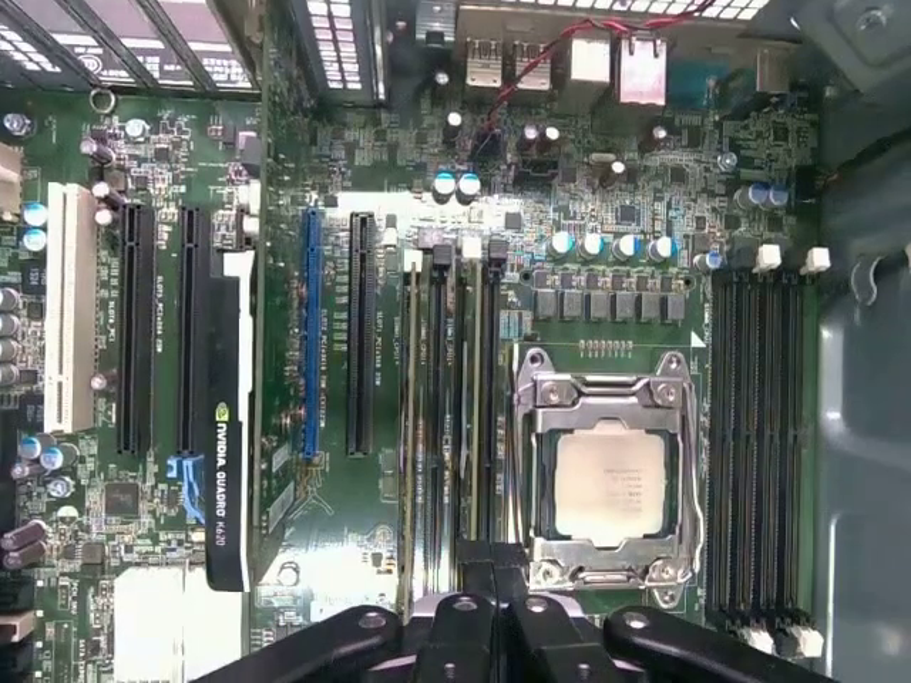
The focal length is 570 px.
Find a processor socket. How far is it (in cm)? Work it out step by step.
Location: (602, 447)
Opposite edges: (604, 587), (611, 374)
Size in the image = √((611 - 604)² + (587 - 374)²) = 213 px
Actual size ≈ 8.3 cm
Distance from the camera = focal length · actual size / size in the image = 570 · 8.3 / 213 = 22.2 cm
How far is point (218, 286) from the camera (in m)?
0.143
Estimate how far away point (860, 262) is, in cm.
21.3
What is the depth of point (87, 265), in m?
0.199
